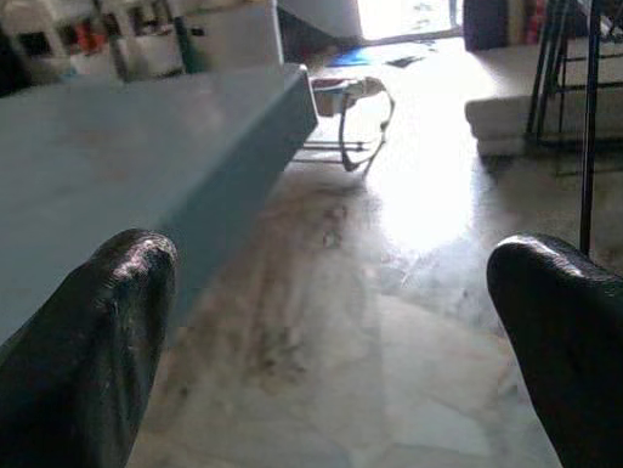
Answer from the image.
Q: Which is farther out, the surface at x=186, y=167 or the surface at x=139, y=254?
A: the surface at x=186, y=167
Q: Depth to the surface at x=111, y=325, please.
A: approx. 0.067m
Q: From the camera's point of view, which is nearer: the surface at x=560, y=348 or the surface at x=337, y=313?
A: the surface at x=560, y=348
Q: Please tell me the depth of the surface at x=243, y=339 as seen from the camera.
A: approx. 1.133m
